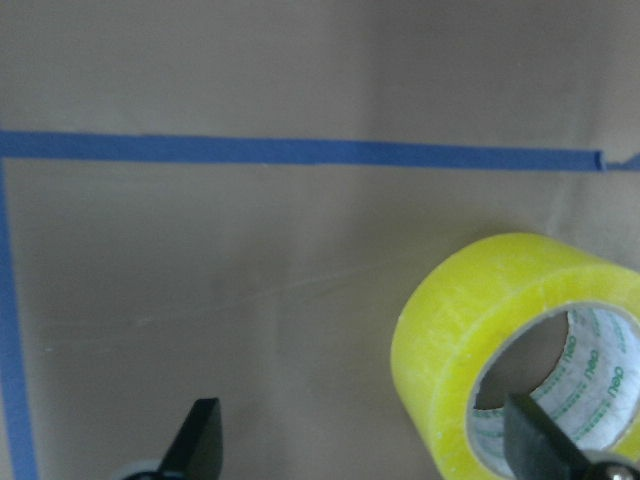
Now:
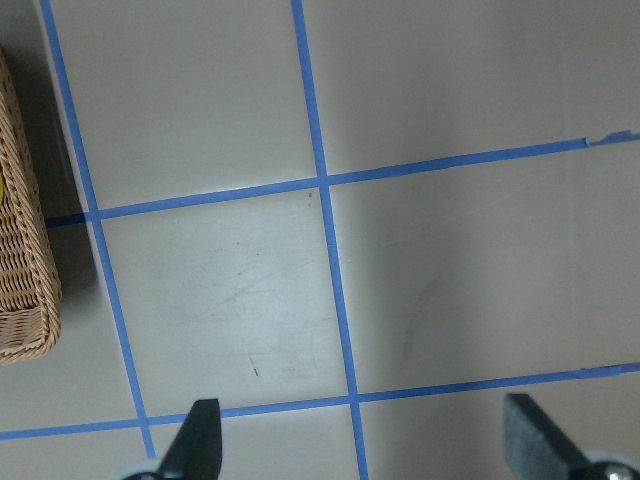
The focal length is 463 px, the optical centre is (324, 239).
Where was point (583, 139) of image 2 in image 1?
[594, 155]
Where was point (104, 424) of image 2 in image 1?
out of view
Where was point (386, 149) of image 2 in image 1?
[170, 88]
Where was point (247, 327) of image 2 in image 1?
out of view
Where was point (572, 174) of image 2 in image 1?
[562, 220]
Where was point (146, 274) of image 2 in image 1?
out of view
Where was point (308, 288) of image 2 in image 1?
out of view
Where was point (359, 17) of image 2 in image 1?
out of view
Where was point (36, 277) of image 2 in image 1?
out of view
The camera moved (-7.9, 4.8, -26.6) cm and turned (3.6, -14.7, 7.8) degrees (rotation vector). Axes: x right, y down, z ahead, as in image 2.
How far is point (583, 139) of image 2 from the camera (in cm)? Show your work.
In image 1: (594, 155)
Lens distortion: small
With the camera's turn undone = (594, 155) rotated by (-3.6, 14.7, -7.8) degrees = (764, 118)
Disparity in x = 764 − 583 = 181 px
Pixels from centre = 764 − 324 = 440 px
Depth = (focal length × move right − pixels from centre × move ahead) ÷ disparity = (463 × (-7.9) − 440 × (-26.6)) ÷ 181 = (-3657.7 − (-11704)) ÷ 181 = 8046.3 ÷ 181 = 44.5 cm
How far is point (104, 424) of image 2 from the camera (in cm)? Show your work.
In image 1: out of view, so can't triangulate
Depth ≈ 52.9 cm
